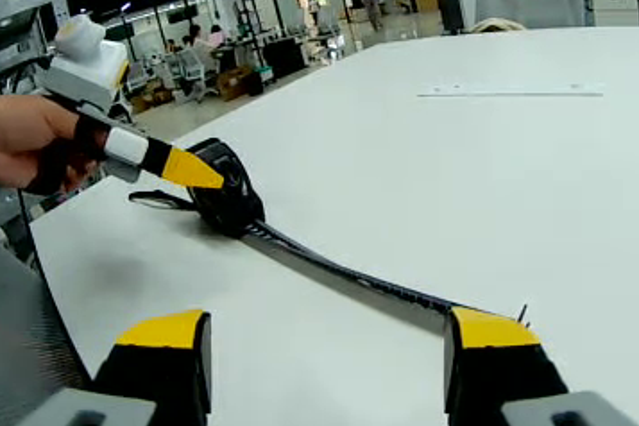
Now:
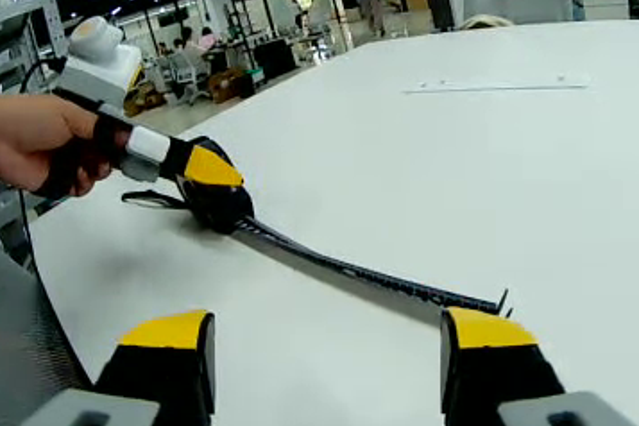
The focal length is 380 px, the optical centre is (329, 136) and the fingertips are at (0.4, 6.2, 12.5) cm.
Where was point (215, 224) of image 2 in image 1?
[223, 227]
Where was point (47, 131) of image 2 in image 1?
[31, 132]
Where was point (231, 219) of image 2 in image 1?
[240, 222]
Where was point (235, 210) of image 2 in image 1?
[244, 213]
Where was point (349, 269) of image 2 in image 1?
[365, 279]
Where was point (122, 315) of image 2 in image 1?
[124, 315]
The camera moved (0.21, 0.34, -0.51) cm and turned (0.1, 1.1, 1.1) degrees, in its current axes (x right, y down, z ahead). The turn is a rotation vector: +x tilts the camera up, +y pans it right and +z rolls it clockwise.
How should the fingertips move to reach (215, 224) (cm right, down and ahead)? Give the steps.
In image 1: (223, 227)
Lens distortion: small
Corrected for the turn = (223, 227) rotated by (-0.1, -1.1, -1.1) degrees = (217, 230)
Parallax in y = 230 - 224 = 6 px, too small to triangulate
Estimated depth ≈ 34.2 cm
Right of the camera ≈ -10.8 cm
Down from the camera ≈ 8.3 cm
From the fingertips = (right, down, depth) - fingertips = (-10.8, 8.3, 34.2) - (0.4, 6.2, 12.5) = (-11.2, 2.1, 21.7) cm
Would closing now pinch that exact spot? no
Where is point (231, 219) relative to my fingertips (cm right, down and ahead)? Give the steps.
In image 1: (240, 222)
Lens distortion: small
Corrected for the turn = (240, 222) rotated by (-0.1, -1.1, -1.1) degrees = (234, 225)
Parallax in y = 225 - 219 = 6 px, too small to triangulate
Estimated depth ≈ 33.7 cm
Right of the camera ≈ -9.0 cm
Down from the camera ≈ 7.6 cm
From the fingertips = (right, down, depth) - fingertips = (-9.0, 7.6, 33.7) - (0.4, 6.2, 12.5) = (-9.4, 1.4, 21.2) cm
Would closing now pinch that exact spot? no
